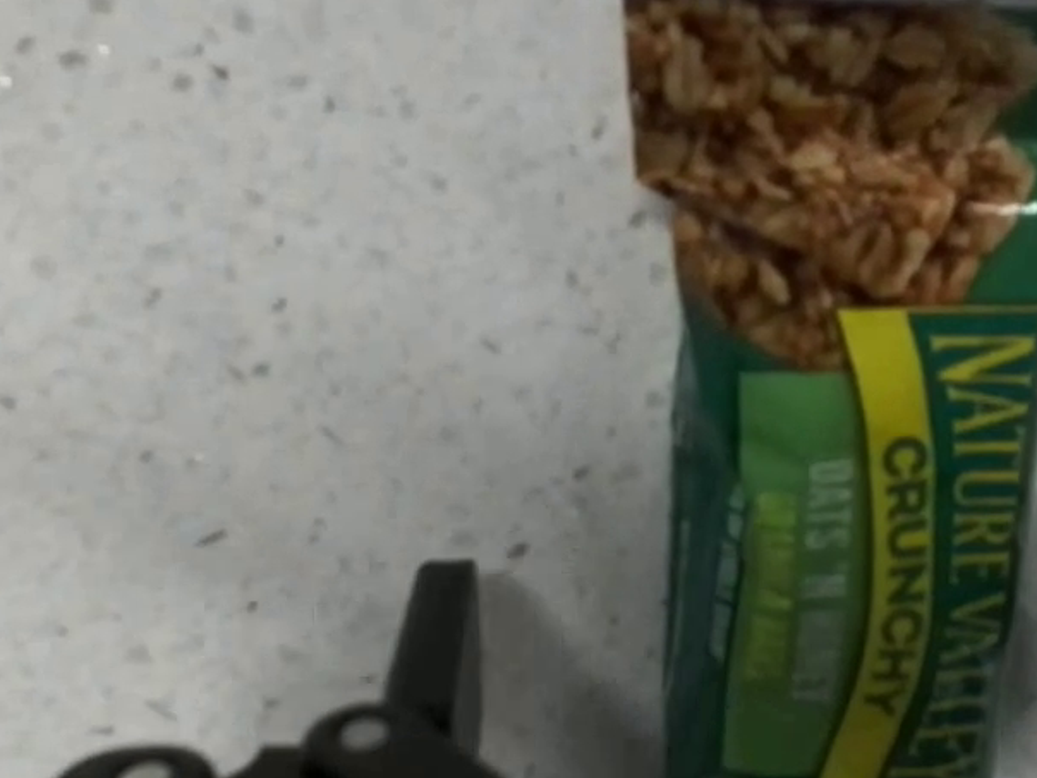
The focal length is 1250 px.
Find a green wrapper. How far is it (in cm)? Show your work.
Position in the image: (855, 471)
Edge pixels: (678, 372), (1032, 464)
Size in the image = √((1032 − 678)² + (464 − 372)²) = 366 px
Physical size ≈ 4.2 cm
Depth = focal length × physical size ÷ size in the image = 1250 × 4.2 ÷ 366 = 14.3 cm
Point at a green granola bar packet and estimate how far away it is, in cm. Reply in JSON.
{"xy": [885, 136], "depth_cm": 13.7}
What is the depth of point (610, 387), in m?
0.161
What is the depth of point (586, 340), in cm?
15.9
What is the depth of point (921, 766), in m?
0.157
